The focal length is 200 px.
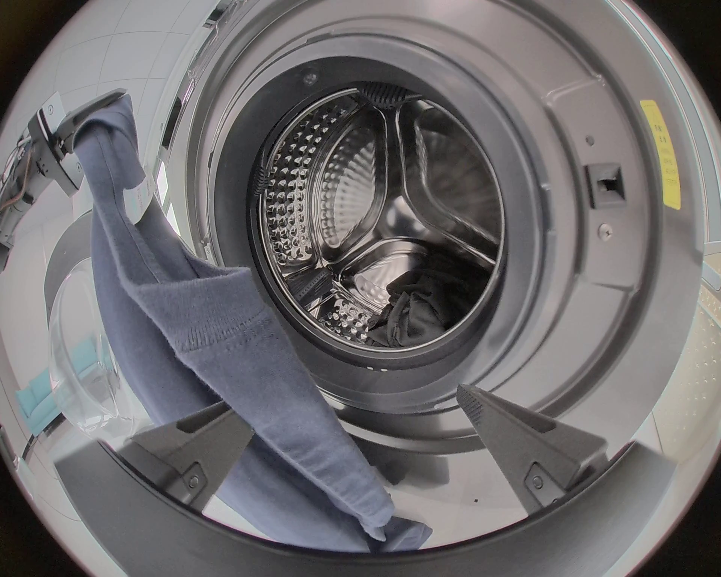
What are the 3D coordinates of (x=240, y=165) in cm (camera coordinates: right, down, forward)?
(-13.5, -13.5, 17.3)

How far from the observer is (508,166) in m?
0.064

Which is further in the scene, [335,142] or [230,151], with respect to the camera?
[335,142]

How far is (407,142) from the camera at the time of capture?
31.5 centimetres

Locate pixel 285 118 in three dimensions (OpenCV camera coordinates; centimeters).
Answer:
(-7.9, -17.6, 15.6)

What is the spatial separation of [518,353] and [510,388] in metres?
0.031

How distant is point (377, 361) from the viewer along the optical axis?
8.90 inches

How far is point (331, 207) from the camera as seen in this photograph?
45.5cm

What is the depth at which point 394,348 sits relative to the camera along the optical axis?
235mm

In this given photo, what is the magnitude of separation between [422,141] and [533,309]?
367 mm

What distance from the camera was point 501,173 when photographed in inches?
2.64

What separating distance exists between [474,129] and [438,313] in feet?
0.740

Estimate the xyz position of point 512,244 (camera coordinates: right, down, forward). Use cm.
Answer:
(7.1, -2.0, 7.6)

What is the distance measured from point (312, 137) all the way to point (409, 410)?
1.578 feet

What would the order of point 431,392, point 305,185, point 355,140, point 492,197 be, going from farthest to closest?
point 305,185 → point 355,140 → point 492,197 → point 431,392

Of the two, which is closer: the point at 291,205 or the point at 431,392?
the point at 431,392

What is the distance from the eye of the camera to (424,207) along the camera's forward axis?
339 mm

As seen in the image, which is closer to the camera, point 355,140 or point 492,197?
point 492,197

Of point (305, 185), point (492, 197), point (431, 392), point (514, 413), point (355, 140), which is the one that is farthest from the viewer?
point (305, 185)

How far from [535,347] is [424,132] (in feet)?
1.290

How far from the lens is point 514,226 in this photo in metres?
0.073

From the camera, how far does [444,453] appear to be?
0.151 m

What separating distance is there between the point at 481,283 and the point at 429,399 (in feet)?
0.915
